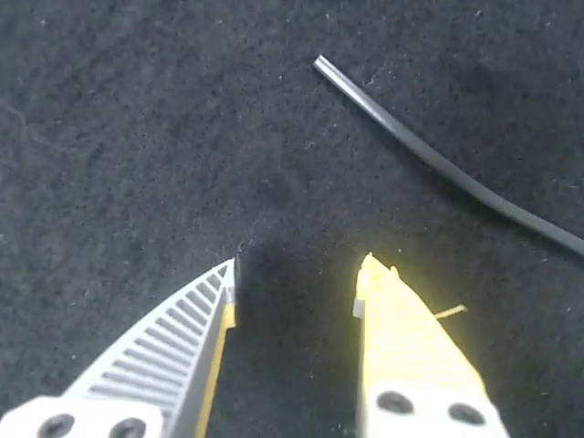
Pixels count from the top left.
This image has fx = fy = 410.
Q1. What is the depth value of the point at (248, 249) in millimetres? Just the number.
A1. 126

Q2. What's the length of the vector from the point at (261, 71) to the point at (211, 190) in millimetres? Just the number.
A2. 38

Q3. Estimate how far from the lens the point at (123, 202) is. Report lengths in millimetres. Just the number.
A3. 124

Q4. Camera distance of the point at (66, 311) in millimetres? Just the number.
A4. 125

Q5. distance from camera to the point at (261, 71) in millimetres? Just the number.
A5. 124

Q6. I'd like the distance from the camera to the point at (539, 117). Report lengths in millimetres. Just the number.
A6. 130

Q7. Please report the distance between the lens and the point at (112, 213). Report lengths in millimetres. Just the number.
A7. 124

Q8. What is the distance between the camera and the point at (211, 190) in millimetres? Just the number.
A8. 125

